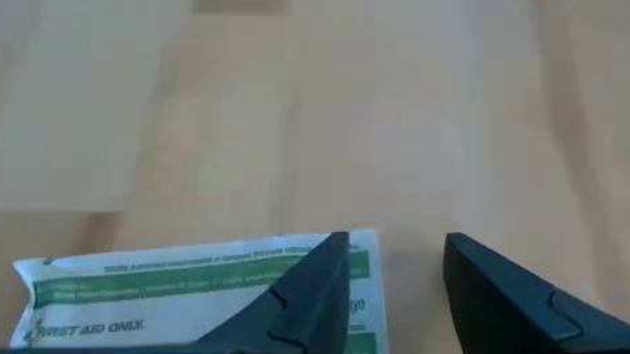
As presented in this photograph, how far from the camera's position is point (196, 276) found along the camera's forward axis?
0.338 feet

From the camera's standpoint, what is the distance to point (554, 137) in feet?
0.378

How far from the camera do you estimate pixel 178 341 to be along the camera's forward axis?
0.099 m

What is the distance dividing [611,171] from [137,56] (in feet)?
0.442

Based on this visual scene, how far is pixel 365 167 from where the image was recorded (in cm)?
11.4

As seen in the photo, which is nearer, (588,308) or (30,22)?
(588,308)

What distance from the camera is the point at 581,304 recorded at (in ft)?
0.211

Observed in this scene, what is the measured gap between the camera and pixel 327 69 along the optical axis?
0.413ft

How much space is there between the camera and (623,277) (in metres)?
0.100

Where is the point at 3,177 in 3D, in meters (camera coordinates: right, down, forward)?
(-0.076, 0.000, 0.116)

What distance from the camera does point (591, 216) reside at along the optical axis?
0.106 metres

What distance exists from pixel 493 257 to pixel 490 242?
2.1 centimetres

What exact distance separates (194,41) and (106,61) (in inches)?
0.96

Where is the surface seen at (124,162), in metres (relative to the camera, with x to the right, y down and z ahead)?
(-0.048, -0.004, 0.117)

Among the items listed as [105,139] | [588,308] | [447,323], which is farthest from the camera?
[105,139]

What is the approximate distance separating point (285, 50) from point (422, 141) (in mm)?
48

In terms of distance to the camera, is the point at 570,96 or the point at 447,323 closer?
the point at 447,323

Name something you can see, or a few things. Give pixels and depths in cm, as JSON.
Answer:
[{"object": "green-printed strip", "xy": [197, 303], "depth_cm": 10.0}]
